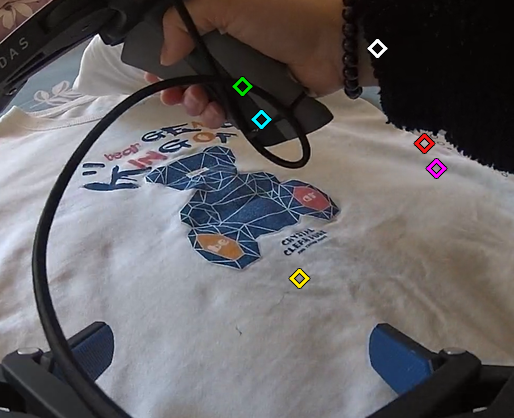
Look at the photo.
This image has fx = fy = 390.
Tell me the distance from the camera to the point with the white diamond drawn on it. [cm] ~15.9 centimeters
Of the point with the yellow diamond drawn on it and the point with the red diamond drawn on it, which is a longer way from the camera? The point with the red diamond drawn on it
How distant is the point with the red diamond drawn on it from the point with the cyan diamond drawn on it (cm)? ~20.8 centimeters
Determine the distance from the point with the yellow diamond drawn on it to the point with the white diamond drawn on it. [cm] ~11.8 centimeters
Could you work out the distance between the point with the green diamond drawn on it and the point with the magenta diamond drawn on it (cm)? ~19.7 centimeters
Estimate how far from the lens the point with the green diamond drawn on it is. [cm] ~19.1 centimeters
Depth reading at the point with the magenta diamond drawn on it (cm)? ~30.5 centimeters
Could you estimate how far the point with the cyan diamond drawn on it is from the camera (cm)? ~20.6 centimeters
